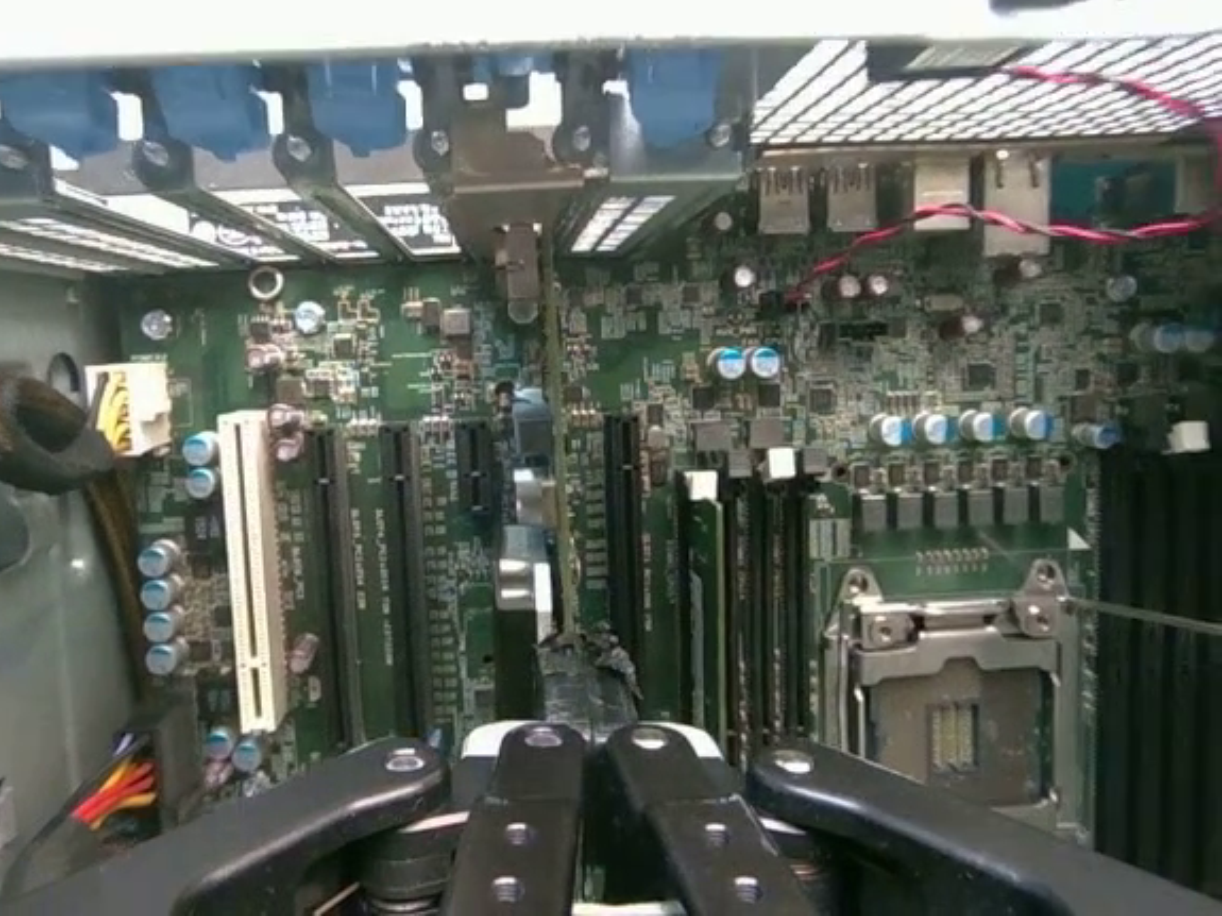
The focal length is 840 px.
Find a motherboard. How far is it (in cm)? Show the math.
Pixel: (800, 502)
Endpoints: (143, 463), (1098, 511)
Span in the image = √((1098 - 143)² + (511 - 463)²) = 956 px
True span ≈ 27.3 cm
Distance from the camera = focal length × true span / span in the image = 840 × 27.3 / 956 = 24.0 cm
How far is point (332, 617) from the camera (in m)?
0.234
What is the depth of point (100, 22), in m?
0.078
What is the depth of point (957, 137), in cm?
19.3
